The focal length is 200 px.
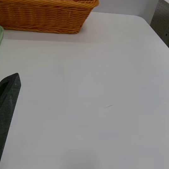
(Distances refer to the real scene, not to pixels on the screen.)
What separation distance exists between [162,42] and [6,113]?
525 millimetres

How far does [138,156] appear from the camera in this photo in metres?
0.264

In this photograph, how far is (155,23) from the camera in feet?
3.583

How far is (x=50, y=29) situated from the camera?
1.607ft

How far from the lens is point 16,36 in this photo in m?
0.461

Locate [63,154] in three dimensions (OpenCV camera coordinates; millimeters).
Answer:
(-26, 87, 251)

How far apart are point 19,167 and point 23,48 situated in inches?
10.60

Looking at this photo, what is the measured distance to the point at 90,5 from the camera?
439 millimetres

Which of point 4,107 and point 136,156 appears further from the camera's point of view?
point 136,156

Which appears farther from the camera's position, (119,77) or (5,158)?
(119,77)

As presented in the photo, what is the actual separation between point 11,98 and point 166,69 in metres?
0.404

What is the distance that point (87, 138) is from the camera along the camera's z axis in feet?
0.905

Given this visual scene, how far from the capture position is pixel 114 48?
0.481 meters

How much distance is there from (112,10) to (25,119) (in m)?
0.499

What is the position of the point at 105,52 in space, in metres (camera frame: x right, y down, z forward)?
(0.046, -0.073, 0.462)

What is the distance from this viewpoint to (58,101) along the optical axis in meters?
0.322

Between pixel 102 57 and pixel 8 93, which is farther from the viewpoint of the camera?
pixel 102 57
